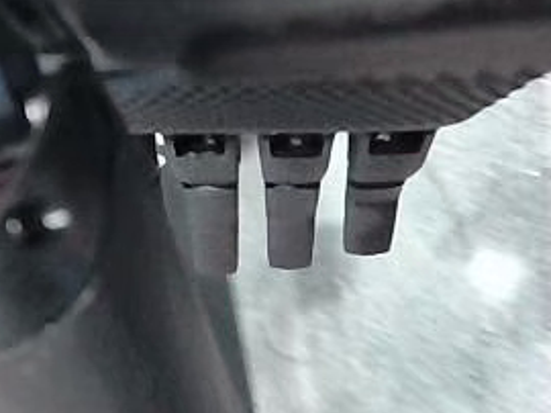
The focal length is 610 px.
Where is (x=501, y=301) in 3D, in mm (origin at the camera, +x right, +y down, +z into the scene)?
(228, 98, 638)

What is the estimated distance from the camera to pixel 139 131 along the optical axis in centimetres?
8.1

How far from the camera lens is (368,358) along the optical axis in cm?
70.9

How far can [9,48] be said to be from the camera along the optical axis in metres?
0.052

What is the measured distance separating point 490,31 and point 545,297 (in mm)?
619

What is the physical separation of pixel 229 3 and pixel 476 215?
24.86 inches

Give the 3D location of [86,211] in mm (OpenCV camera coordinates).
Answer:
(-17, 0, 55)

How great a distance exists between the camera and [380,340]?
0.703 metres

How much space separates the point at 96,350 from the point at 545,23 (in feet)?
0.172

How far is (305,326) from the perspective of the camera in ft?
2.463

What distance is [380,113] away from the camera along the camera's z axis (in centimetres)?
8.1

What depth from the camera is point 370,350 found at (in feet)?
2.321

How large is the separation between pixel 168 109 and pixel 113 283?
2.7 cm

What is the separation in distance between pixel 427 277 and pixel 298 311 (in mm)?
165

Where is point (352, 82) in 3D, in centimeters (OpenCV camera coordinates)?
(0.8, -1.3, 7.3)

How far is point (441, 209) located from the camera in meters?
0.671

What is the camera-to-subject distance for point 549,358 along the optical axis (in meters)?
0.626
